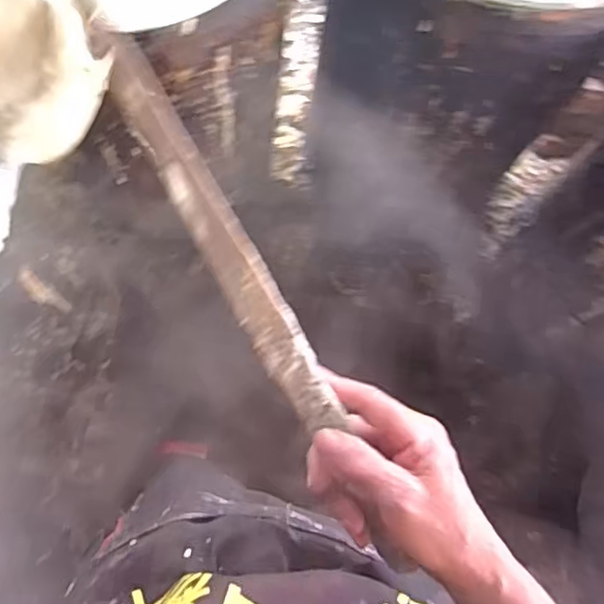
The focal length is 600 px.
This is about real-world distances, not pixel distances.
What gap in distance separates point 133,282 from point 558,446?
843 millimetres

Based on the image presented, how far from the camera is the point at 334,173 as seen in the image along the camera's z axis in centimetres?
124.2

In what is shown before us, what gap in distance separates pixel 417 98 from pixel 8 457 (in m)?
0.936

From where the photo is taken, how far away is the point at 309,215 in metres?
1.246

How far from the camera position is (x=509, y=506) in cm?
128.5

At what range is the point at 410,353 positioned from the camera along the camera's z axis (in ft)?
4.425

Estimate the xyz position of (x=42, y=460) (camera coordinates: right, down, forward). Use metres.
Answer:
(-0.499, 0.294, 1.104)

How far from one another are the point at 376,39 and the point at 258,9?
0.173m

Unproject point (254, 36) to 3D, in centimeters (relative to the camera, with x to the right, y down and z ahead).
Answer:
(-5.7, -30.9, 65.7)

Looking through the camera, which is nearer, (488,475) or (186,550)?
(186,550)

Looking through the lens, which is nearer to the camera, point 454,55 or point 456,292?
point 454,55

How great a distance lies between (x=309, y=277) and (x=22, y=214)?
2.538 ft

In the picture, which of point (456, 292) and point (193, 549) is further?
point (456, 292)

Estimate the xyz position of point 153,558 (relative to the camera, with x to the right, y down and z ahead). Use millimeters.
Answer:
(-96, 158, 380)

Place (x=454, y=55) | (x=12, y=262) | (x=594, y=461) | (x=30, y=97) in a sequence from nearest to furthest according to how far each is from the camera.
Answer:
1. (x=30, y=97)
2. (x=12, y=262)
3. (x=454, y=55)
4. (x=594, y=461)

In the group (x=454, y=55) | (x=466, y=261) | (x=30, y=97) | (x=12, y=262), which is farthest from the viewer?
(x=466, y=261)

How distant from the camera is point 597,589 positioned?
101.1cm

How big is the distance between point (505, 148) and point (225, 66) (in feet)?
1.369

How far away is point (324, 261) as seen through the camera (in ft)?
4.337

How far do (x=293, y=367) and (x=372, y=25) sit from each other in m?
0.524

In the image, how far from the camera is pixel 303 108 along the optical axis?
119.6 cm

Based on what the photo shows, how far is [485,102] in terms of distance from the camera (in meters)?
0.741

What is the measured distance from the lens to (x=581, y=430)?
1.114 m
